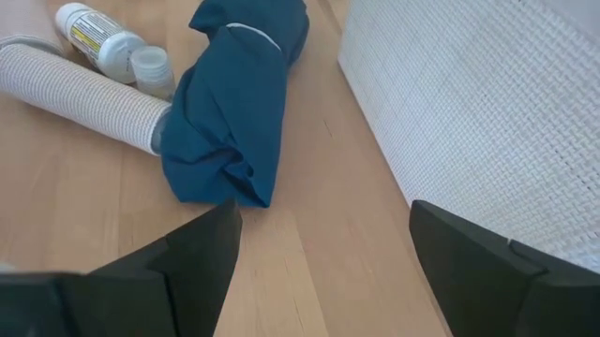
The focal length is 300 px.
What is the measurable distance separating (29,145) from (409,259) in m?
0.35

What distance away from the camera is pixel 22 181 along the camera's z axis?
242 millimetres

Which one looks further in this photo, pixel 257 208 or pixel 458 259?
pixel 257 208

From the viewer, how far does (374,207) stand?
0.969 feet

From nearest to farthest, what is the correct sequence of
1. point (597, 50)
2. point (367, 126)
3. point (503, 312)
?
point (503, 312) < point (597, 50) < point (367, 126)

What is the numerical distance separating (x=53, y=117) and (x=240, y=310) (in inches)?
9.80

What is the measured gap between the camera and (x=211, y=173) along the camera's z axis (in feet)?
0.78

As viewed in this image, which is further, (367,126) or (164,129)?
(367,126)

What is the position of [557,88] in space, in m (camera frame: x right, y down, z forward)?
(0.132, -0.041, 0.153)

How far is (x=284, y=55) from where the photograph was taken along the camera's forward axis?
1.062 feet

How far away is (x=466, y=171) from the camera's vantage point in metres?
0.22

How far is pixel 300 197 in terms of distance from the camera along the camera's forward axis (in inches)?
11.25

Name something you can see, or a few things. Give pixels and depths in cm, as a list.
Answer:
- blue cloth (235, 104): 23.7 cm

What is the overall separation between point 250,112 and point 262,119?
0.01 m

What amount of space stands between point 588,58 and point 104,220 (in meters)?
0.32

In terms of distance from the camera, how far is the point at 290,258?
25.0 centimetres

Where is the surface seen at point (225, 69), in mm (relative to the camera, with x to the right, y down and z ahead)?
(-62, -84, 255)

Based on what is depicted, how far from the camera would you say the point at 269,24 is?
12.47 inches
